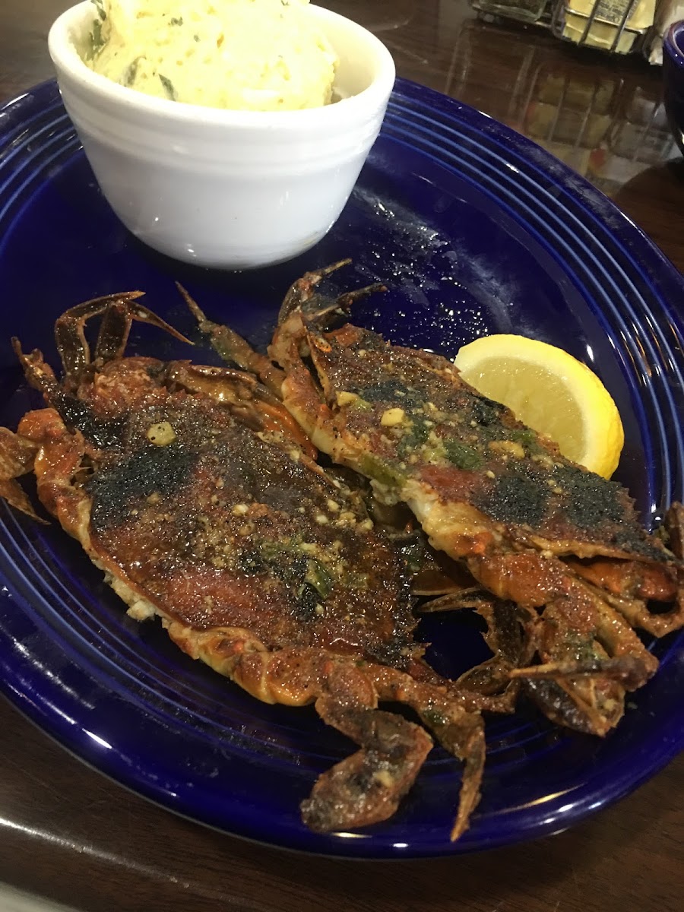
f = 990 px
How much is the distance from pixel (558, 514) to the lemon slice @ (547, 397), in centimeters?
Approx. 5.4 cm
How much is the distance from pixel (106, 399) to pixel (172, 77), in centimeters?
Approx. 9.0 cm
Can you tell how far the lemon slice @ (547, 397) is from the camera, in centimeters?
Approx. 29.8 cm
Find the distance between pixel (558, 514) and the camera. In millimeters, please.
Approx. 255 mm
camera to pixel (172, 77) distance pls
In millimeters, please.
Approx. 272 mm
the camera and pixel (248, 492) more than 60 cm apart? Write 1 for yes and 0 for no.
0
